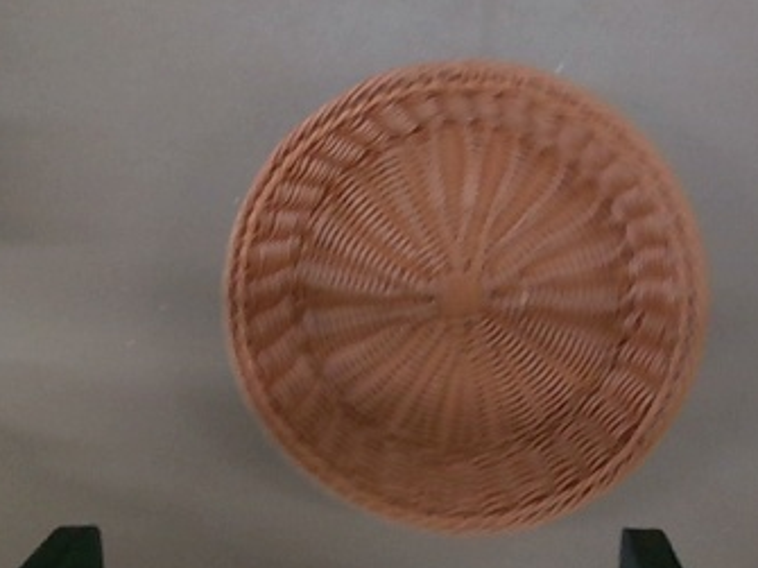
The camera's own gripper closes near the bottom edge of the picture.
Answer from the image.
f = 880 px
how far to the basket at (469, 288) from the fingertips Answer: My estimate: 42 centimeters.
